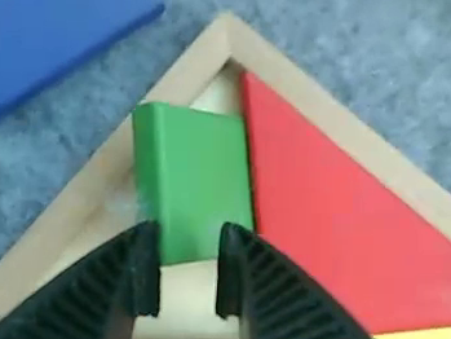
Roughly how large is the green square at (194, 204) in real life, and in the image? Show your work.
Actual size ≈ 3.3 cm
Edges: (187, 108), (199, 259)
Apparent size = √((199 − 187)² + (259 − 108)²) = 151 px
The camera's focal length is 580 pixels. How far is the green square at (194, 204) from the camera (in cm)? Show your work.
Distance = focal length × actual size ÷ apparent size = 580 × 3.3 ÷ 151 = 12.7 cm
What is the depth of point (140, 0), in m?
0.15
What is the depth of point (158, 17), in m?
0.16
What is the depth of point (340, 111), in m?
0.15
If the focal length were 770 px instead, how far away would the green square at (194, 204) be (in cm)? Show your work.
Distance = focal length × actual size ÷ apparent size = 770 × 3.3 ÷ 151 = 16.8 cm
